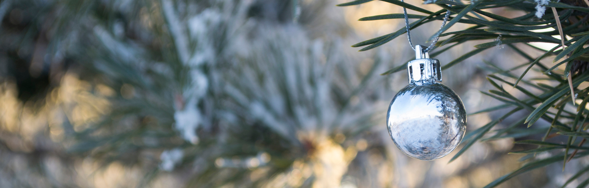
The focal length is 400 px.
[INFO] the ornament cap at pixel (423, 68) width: 1.3 centimeters.
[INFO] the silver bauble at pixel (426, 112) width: 3.0 centimeters.
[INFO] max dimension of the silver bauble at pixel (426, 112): 4.4 centimeters.
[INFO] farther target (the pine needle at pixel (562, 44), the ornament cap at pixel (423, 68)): The ornament cap.
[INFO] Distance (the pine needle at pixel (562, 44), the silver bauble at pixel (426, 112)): 4.8 centimeters.
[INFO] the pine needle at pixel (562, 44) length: 3.2 centimeters.
